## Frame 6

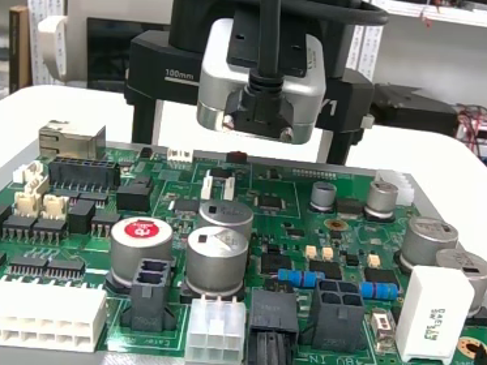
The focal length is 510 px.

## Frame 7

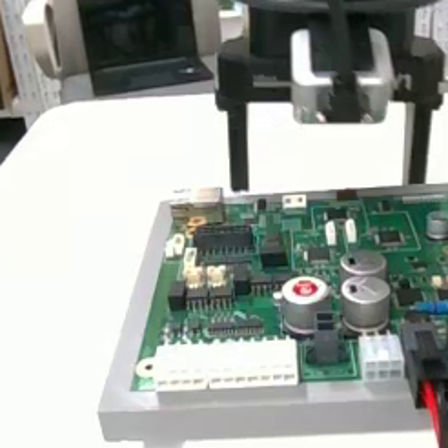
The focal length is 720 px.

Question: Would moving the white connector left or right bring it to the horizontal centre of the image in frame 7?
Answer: left

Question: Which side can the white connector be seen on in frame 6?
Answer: left

